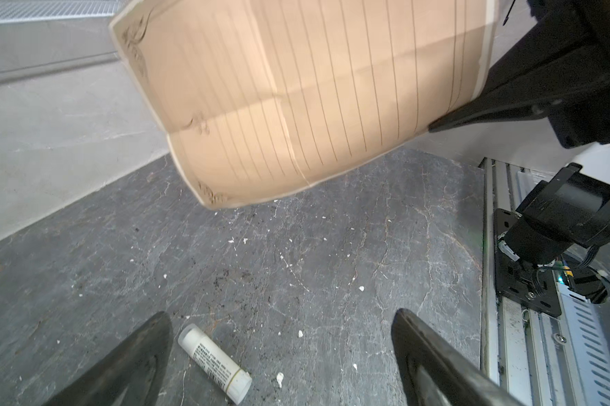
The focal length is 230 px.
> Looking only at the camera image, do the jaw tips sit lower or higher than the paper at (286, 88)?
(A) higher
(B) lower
(B) lower
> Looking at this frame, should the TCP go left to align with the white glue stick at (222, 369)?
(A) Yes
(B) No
(A) Yes
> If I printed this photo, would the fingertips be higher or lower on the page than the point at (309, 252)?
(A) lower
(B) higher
(A) lower
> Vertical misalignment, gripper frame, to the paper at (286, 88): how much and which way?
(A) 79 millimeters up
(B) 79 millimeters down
(A) 79 millimeters up
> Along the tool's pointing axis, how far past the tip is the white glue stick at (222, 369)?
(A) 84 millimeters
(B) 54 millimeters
(A) 84 millimeters
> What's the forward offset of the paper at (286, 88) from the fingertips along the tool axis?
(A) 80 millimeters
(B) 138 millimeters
(A) 80 millimeters
